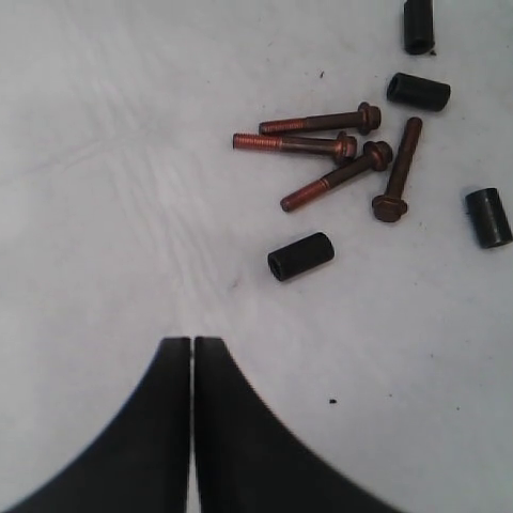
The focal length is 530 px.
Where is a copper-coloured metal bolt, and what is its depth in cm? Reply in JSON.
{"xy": [342, 149], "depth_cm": 30.8}
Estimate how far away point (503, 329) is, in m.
0.30
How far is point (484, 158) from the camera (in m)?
0.33
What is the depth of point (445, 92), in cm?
32.0
